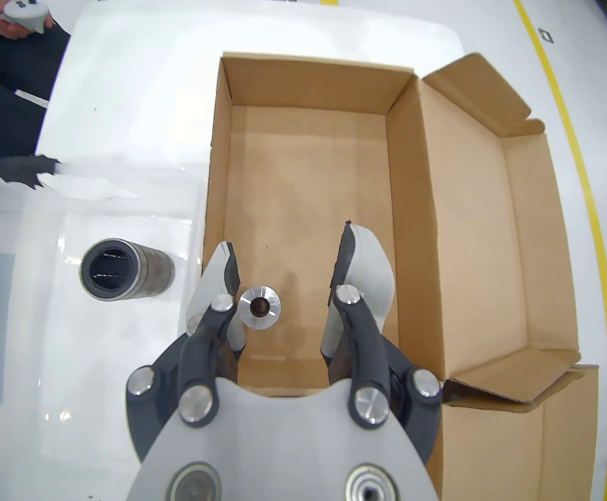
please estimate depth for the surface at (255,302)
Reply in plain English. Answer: The camera sees the surface at (255,302) at a depth of 20.9 cm.
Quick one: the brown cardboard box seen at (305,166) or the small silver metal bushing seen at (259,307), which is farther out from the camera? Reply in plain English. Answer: For the small silver metal bushing seen at (259,307) versus the brown cardboard box seen at (305,166), the deeper object is the brown cardboard box.
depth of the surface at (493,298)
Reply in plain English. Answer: The surface at (493,298) appears at a camera distance of 25.4 cm.
